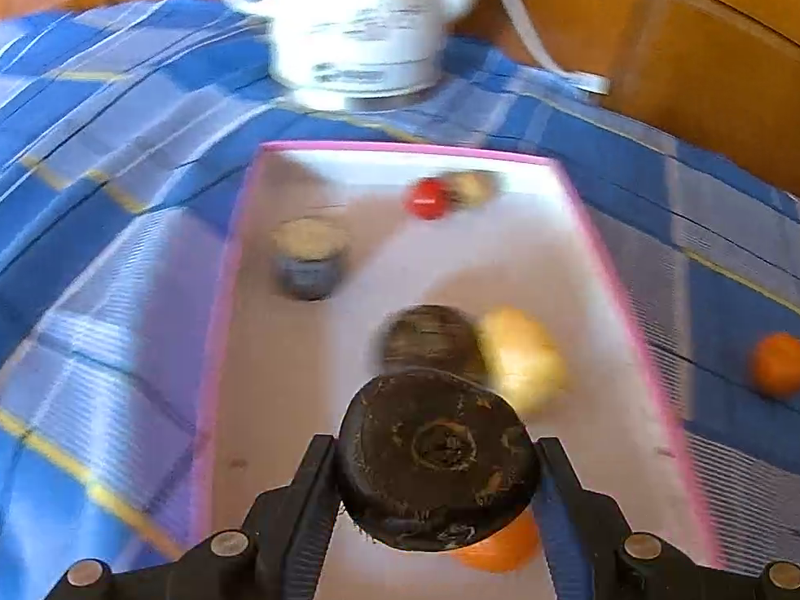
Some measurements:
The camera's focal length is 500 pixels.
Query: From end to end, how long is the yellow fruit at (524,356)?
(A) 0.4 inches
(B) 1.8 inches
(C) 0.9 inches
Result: B
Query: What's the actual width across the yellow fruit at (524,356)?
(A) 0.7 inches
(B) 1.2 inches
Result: B
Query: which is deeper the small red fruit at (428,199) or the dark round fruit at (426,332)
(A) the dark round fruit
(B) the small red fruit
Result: B
